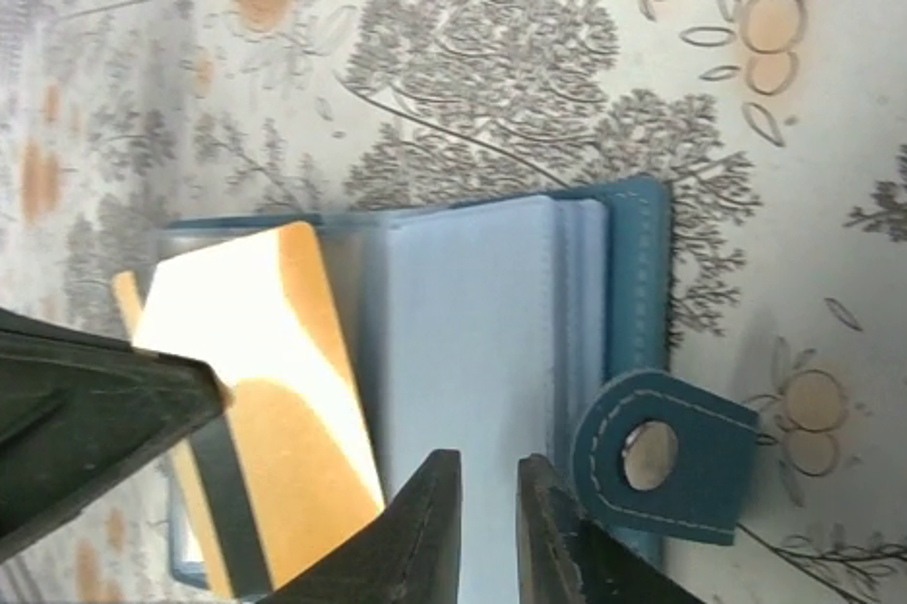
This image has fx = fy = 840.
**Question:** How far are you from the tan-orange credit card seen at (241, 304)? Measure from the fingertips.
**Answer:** 3.3 inches

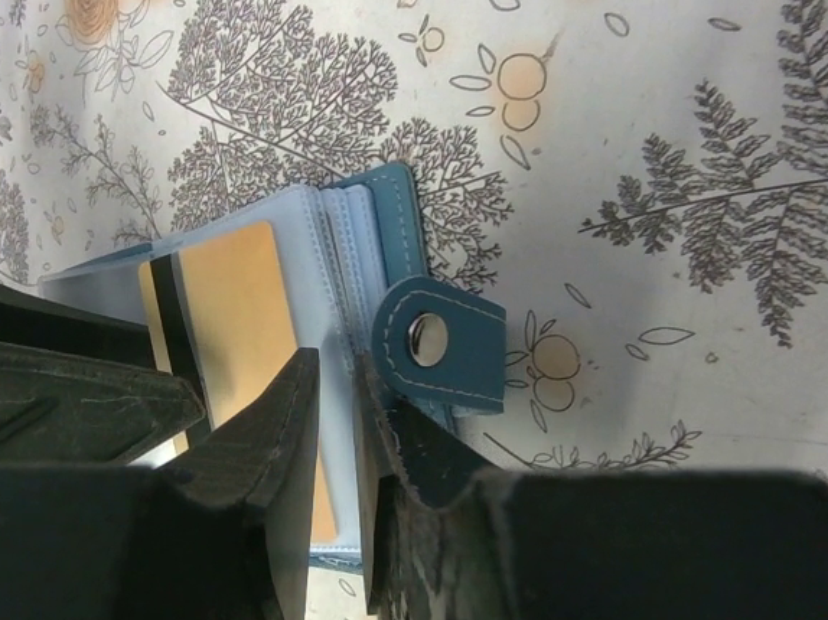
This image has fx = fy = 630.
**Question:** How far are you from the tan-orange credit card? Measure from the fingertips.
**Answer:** 1.8 inches

